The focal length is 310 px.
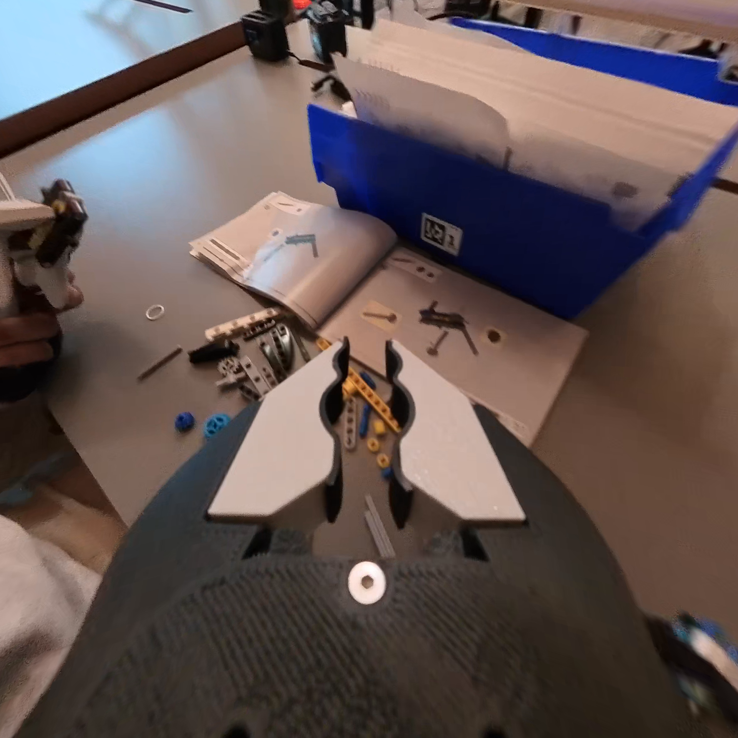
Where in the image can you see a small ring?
(155, 311)

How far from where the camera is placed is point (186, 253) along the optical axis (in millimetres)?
334

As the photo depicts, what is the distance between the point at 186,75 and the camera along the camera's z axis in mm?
559

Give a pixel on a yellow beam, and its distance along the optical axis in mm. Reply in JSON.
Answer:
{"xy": [369, 395], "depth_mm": 236}

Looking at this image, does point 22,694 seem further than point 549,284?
No

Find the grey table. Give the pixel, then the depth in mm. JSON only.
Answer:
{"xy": [191, 152], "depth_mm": 433}

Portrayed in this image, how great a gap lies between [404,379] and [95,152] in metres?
0.626

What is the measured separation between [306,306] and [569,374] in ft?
0.696

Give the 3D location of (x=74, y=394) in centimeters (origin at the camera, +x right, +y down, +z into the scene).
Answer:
(-24.7, 2.2, 25.9)

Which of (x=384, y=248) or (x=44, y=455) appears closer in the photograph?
(x=384, y=248)

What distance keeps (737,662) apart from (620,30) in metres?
3.052

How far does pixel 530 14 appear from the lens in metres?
1.414

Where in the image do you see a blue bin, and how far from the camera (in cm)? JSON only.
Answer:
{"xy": [499, 215], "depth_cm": 22.1}

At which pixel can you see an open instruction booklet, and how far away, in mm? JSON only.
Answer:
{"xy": [319, 271], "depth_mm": 266}

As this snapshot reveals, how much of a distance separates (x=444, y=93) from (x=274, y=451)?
21.8 centimetres

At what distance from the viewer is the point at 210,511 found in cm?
6.4

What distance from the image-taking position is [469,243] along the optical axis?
262 millimetres

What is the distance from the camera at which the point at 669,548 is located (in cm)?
18.0

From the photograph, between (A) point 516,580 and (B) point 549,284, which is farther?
(B) point 549,284

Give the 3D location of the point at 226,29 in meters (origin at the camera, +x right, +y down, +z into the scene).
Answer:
(-0.271, -0.645, 0.589)

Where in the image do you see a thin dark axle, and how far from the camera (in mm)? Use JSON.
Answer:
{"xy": [160, 362], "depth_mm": 265}

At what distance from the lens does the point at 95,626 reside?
0.048 m

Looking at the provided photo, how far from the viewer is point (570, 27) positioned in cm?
138.7
